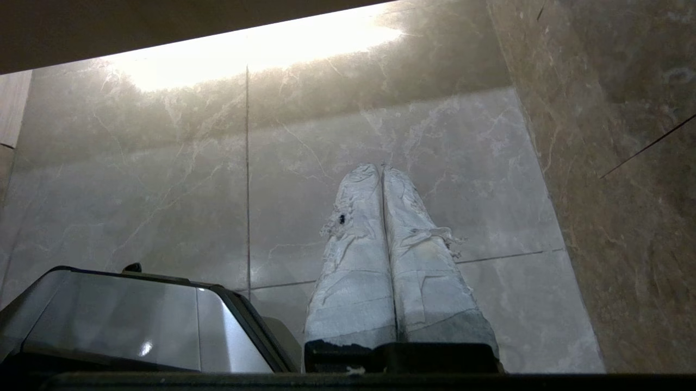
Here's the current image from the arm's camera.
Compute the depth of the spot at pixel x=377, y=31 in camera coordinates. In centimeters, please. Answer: 79.7
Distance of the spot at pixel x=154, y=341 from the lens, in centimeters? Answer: 39.0
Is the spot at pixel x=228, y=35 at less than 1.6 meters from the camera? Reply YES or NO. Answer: YES
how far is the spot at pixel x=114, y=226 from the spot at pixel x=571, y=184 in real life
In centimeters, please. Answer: 85.6
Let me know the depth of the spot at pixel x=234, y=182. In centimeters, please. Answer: 71.5
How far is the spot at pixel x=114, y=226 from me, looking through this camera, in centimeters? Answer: 71.5
